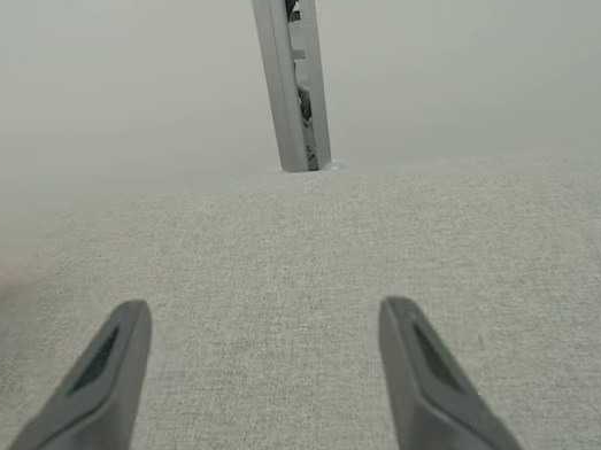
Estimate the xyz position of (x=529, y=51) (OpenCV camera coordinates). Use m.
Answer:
(0.249, -0.191, 0.657)

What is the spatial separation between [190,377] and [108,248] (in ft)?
0.481

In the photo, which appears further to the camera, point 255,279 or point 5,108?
point 5,108

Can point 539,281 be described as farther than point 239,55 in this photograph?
No

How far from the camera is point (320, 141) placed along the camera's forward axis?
72.6 cm

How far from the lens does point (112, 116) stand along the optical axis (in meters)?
0.703

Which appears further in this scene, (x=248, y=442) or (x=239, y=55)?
(x=239, y=55)

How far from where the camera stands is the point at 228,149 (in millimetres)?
720

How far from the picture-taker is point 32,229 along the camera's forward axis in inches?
15.57

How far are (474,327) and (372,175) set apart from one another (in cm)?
19.3

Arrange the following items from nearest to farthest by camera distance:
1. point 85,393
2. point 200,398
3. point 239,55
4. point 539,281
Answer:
point 85,393, point 200,398, point 539,281, point 239,55

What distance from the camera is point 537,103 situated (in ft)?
2.250

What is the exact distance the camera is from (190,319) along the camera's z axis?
0.883 feet

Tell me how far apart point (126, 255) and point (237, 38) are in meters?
0.393

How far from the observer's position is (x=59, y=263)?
337mm

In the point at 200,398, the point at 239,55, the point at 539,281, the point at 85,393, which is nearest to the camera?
the point at 85,393

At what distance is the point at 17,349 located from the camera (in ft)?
0.872

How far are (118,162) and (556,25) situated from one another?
0.536 meters

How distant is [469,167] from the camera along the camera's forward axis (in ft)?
1.357

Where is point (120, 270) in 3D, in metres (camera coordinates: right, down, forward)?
(-0.105, 0.026, 0.322)

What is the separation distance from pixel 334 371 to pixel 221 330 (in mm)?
60

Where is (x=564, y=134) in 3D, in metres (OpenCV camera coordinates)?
(0.310, -0.105, 0.701)
